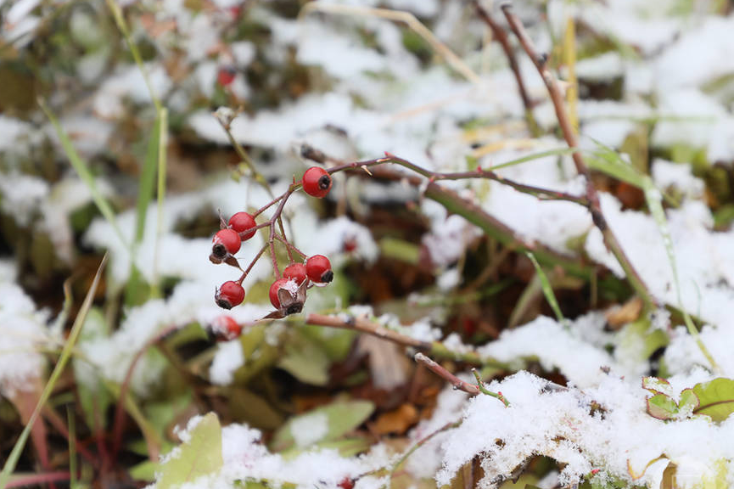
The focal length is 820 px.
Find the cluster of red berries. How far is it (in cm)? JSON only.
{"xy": [294, 270], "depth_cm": 21.5}
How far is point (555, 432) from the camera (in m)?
0.222
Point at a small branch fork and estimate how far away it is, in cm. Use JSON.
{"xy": [578, 159], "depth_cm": 26.9}
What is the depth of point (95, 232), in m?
0.373
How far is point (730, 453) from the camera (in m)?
0.213
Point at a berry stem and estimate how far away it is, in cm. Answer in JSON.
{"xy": [464, 176], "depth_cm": 23.9}
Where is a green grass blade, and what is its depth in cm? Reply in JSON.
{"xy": [47, 393], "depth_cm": 25.2}
